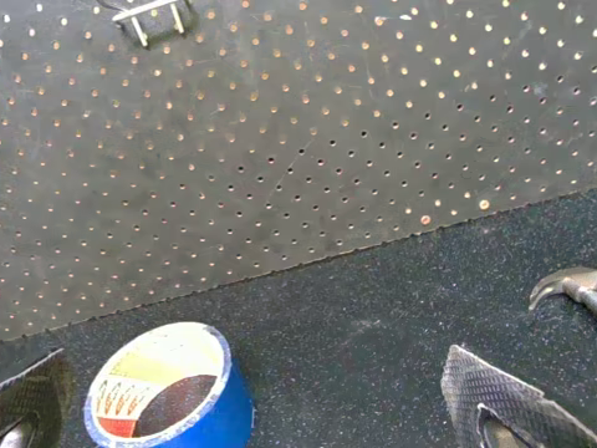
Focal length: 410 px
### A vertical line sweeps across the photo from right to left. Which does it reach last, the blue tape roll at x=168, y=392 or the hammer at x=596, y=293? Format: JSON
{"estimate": "the blue tape roll"}

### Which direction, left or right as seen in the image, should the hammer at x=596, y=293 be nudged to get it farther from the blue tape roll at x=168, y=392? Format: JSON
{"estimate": "right"}

